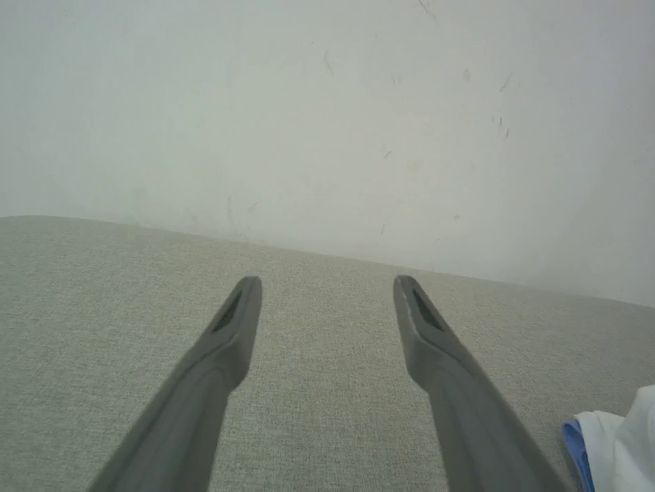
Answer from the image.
Q: What depth would a depth sensor at the camera report for the surface at (41,444) (inches)?
A: 7.0
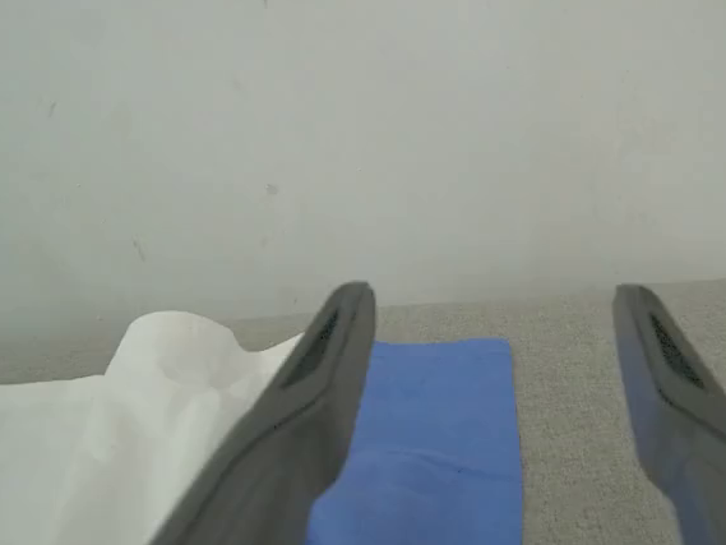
Q: What depth would a depth sensor at the camera report for the surface at (328,195) (inches)?
A: 20.8
